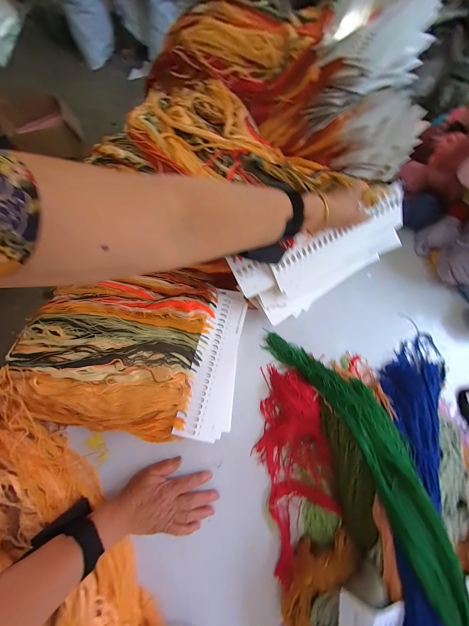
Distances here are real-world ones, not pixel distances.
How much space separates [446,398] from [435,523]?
0.260 meters

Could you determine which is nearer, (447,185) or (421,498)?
(421,498)

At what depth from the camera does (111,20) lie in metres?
1.597

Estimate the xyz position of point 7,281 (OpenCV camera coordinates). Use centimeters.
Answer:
(-16.8, -2.4, 15.9)

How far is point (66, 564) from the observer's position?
0.881 ft

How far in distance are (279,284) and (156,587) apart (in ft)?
1.767

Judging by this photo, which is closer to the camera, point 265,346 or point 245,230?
point 245,230

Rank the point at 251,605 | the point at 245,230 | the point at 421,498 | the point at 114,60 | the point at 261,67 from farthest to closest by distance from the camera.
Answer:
the point at 114,60, the point at 261,67, the point at 251,605, the point at 421,498, the point at 245,230

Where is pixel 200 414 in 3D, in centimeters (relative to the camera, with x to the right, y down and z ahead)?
(-6.0, 18.1, 38.3)

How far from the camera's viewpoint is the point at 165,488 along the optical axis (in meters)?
0.366

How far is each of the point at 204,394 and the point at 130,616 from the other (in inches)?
12.54

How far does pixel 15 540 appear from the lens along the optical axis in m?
0.330

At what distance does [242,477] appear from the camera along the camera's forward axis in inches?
15.85

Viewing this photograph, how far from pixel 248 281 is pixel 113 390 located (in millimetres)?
317

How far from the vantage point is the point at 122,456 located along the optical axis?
0.407 metres

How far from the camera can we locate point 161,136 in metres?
0.436

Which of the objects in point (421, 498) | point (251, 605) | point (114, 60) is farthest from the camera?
point (114, 60)

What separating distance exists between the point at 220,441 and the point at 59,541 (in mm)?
250

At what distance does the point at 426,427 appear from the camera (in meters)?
0.376

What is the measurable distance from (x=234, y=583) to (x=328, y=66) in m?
0.941

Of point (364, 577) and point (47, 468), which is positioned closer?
point (364, 577)

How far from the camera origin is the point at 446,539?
0.899ft

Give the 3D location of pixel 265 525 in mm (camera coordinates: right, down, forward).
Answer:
(54, 378, 383)
